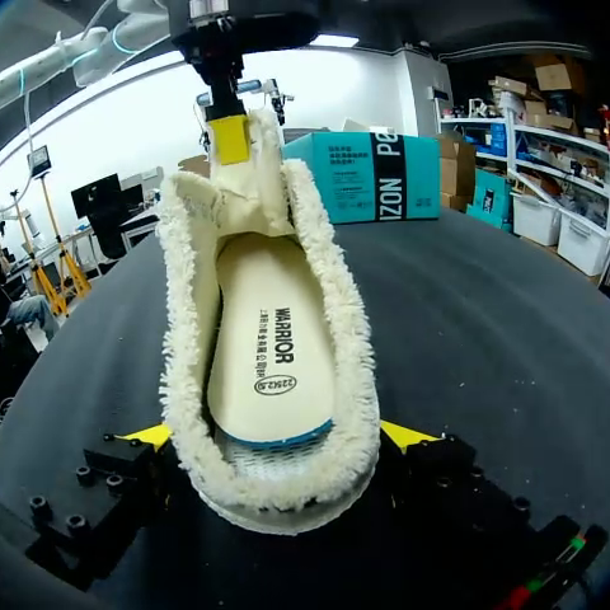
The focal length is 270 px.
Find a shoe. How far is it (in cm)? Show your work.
Pixel: (268, 397)
Opposite edges: (165, 336), (363, 311)
Span in pixels = √((363 − 165)² + (336 − 311)²) = 200 px
Real span ≈ 6.7 cm
Depth = focal length × real span ÷ span in pixels = 270 × 6.7 ÷ 200 = 9.0 cm
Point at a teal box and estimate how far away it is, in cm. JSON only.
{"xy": [374, 177], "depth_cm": 34.4}
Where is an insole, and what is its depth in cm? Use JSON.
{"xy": [272, 367], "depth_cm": 9.9}
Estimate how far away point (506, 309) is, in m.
0.159
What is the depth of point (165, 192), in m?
0.102
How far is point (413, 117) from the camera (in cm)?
244.1
